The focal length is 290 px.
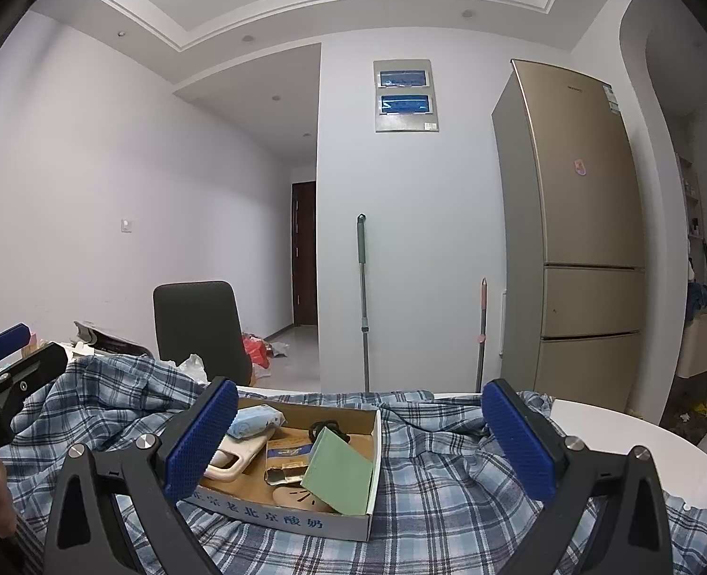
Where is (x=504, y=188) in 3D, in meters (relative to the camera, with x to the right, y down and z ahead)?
(0.726, -0.482, 1.207)

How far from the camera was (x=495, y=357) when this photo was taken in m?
1.319

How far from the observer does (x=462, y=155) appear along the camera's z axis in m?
1.280

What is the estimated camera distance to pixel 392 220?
137.7 cm

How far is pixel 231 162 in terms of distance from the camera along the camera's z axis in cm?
262.0

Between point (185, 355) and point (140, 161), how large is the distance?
147.5cm

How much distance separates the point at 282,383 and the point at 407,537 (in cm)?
231.1

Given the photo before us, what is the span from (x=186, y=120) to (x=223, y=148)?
2.008 ft

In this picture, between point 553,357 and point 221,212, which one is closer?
point 553,357

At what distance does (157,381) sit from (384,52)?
1.852 metres

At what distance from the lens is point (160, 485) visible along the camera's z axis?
0.047 meters

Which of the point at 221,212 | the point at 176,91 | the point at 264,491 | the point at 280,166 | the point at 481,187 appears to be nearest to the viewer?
the point at 264,491

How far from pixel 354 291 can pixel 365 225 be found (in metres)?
0.327

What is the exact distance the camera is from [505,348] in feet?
4.133

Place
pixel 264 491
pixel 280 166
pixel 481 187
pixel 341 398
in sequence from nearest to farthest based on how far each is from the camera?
pixel 264 491
pixel 341 398
pixel 481 187
pixel 280 166

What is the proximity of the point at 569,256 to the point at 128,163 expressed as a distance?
2408mm

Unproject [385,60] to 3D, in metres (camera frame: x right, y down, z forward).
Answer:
(0.177, -1.308, 1.292)

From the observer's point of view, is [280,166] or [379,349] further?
[280,166]

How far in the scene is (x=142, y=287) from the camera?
5.277 ft

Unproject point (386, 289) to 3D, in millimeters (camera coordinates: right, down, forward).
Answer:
(161, 8, 1401)

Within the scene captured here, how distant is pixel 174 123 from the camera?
171.4 centimetres

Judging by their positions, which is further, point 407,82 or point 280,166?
point 280,166

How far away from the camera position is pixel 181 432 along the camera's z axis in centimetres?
6.9
